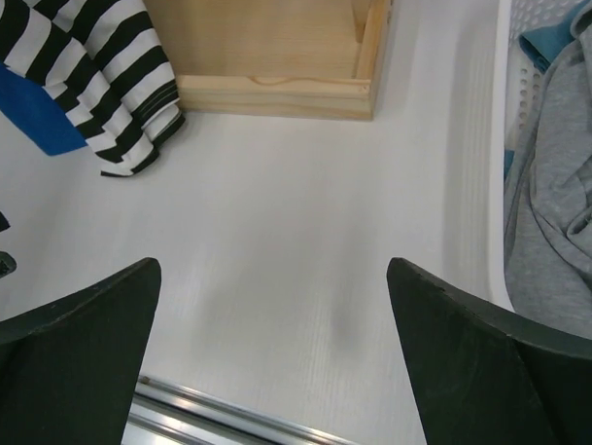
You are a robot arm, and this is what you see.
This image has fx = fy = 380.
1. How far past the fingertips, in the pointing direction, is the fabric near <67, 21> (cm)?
Roughly 35.2cm.
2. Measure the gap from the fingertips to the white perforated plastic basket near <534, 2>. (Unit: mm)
Roughly 358mm.
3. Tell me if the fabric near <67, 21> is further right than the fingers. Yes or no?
No.
